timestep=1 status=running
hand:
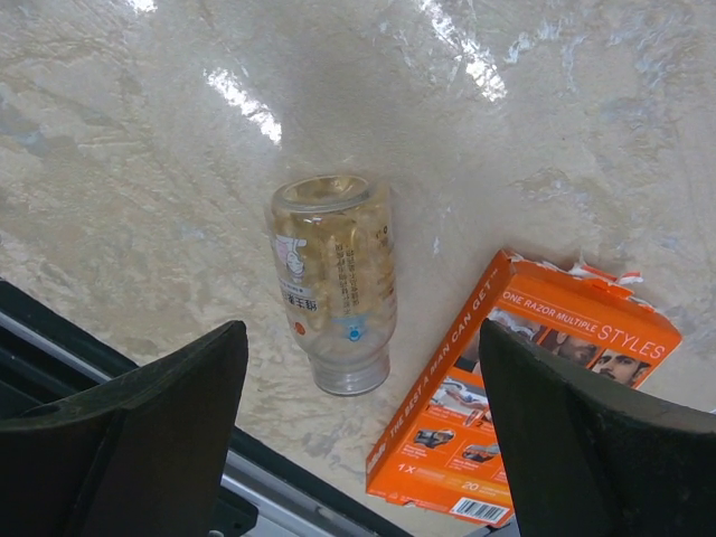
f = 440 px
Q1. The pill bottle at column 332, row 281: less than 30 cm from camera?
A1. Yes.

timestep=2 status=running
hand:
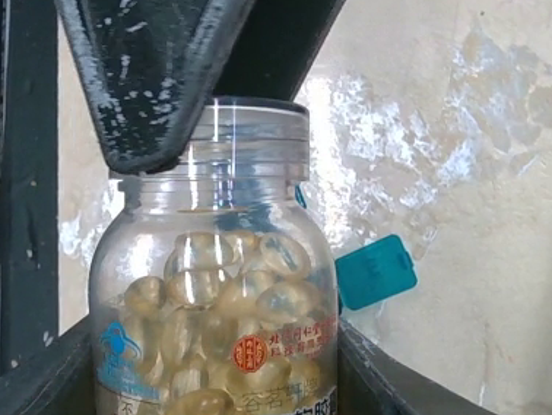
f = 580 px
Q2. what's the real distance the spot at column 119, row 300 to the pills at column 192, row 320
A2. 1.5 cm.

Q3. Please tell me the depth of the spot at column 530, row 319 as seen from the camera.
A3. 31.8 cm.

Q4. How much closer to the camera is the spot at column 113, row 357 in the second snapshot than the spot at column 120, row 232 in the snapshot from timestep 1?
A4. 11.3 cm.

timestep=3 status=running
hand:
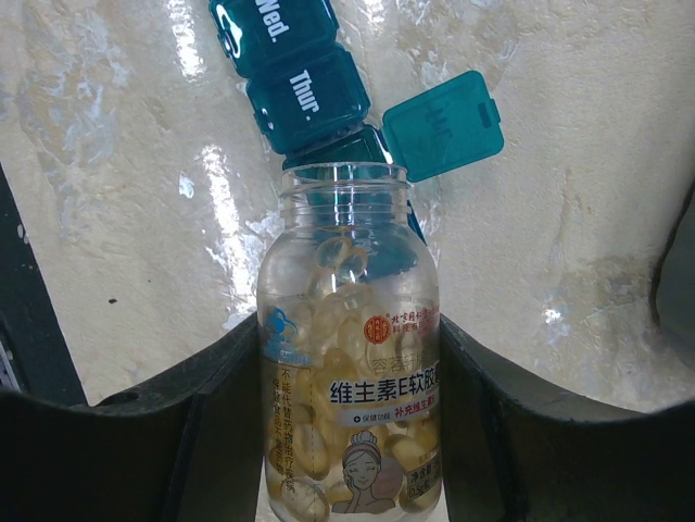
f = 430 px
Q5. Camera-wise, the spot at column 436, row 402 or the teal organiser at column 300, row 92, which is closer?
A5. The spot at column 436, row 402.

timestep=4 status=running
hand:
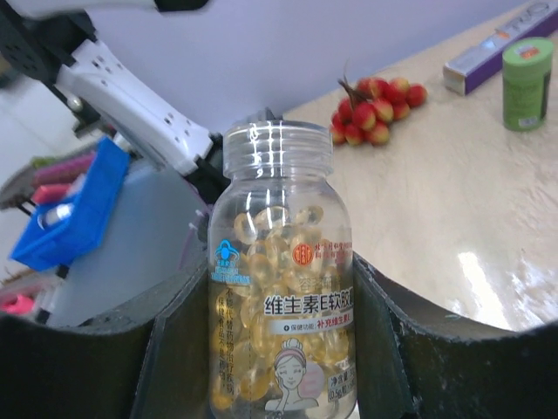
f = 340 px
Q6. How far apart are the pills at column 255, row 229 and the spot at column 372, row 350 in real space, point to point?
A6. 4.8 cm.

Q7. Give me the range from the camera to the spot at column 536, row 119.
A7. 44.2 cm.

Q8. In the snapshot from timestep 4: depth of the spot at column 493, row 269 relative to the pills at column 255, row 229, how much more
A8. 27.5 cm.

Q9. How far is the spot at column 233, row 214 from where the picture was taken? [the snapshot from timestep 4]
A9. 10.5 cm.

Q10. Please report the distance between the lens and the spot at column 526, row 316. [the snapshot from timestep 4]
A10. 33.6 cm.

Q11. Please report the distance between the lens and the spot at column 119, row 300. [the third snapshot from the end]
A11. 10.1 cm.

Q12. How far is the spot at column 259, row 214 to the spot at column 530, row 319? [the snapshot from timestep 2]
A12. 26.3 cm.

